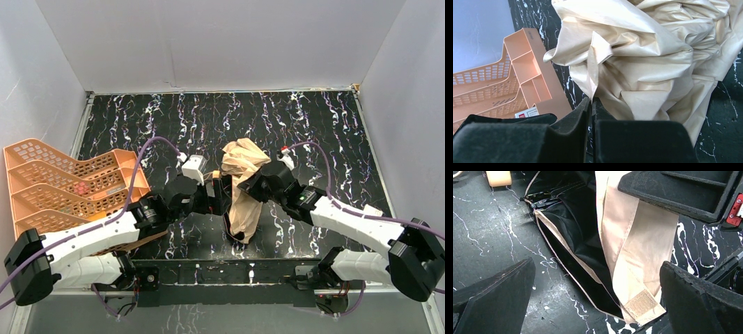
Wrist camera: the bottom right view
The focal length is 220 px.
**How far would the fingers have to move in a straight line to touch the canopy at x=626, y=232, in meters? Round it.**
Approximately 0.05 m

